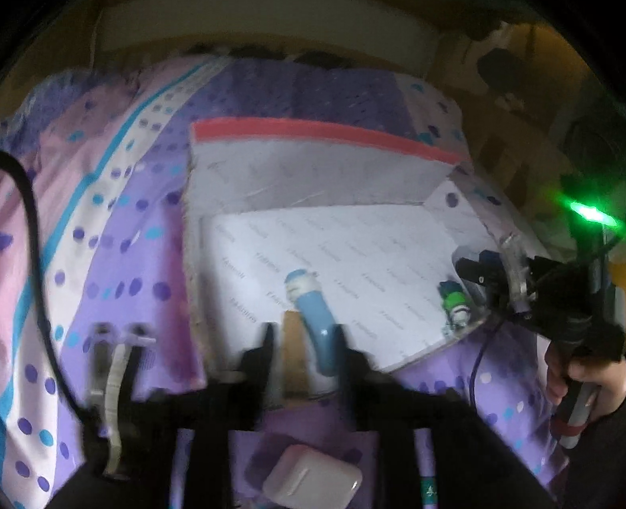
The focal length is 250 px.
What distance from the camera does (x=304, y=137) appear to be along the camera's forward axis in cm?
17.0

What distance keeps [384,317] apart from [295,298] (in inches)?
2.99

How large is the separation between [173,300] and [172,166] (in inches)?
5.50

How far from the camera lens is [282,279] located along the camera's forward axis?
18.2 cm

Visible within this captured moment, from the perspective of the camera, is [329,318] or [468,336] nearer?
[329,318]

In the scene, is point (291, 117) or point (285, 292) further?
point (291, 117)

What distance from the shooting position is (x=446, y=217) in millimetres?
272

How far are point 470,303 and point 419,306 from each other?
72 millimetres

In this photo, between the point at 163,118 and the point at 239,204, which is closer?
the point at 239,204

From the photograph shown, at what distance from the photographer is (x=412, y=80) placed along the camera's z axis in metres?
0.550

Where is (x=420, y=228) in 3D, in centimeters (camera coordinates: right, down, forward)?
(12.7, -3.2, 26.9)

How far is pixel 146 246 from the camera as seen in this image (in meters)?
0.140

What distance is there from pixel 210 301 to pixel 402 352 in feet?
0.478

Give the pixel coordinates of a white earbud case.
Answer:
(311, 481)

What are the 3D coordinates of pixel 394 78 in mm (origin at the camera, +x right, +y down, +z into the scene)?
(240, -511, 546)

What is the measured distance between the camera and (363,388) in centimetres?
7.5

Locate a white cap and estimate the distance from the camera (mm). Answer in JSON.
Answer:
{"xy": [303, 284], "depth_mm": 159}

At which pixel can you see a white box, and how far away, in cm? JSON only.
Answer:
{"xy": [332, 250], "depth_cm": 21.3}

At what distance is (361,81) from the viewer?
0.534 m

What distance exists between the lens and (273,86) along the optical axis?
1.457 ft
